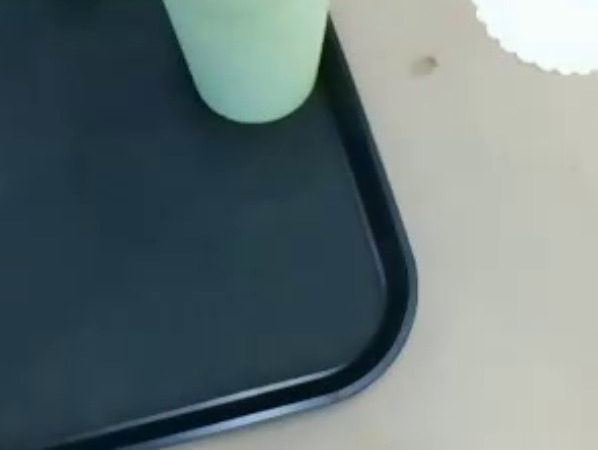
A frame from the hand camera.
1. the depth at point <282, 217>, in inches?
Somewhere near 14.4 inches.
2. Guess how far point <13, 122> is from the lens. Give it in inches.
15.1 inches from the camera.
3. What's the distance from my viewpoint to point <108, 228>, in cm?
36.3 centimetres from the camera.
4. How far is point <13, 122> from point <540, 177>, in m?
~0.286 metres
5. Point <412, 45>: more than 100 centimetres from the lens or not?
no
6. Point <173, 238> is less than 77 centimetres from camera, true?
yes
